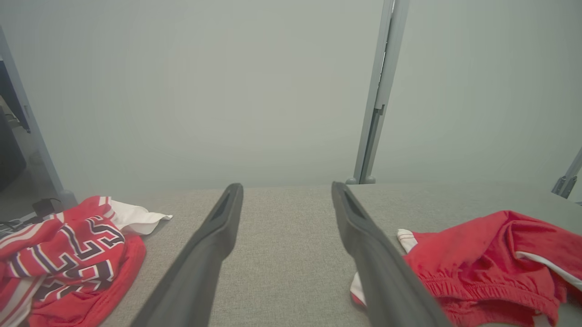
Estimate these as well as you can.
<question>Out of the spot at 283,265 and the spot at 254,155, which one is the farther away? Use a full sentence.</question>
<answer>From the camera's viewpoint, the farther of the spot at 283,265 and the spot at 254,155 is the spot at 254,155.</answer>
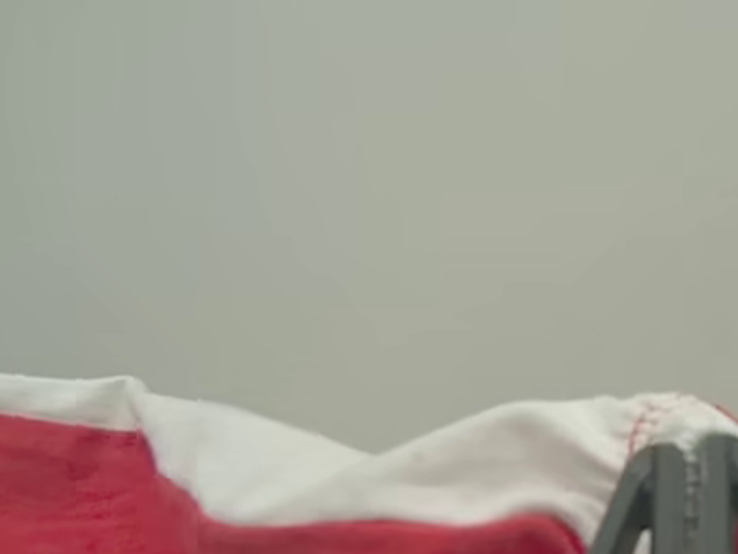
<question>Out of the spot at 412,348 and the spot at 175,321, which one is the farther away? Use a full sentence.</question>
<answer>From the camera's viewpoint, the farther of the spot at 412,348 and the spot at 175,321 is the spot at 175,321.</answer>
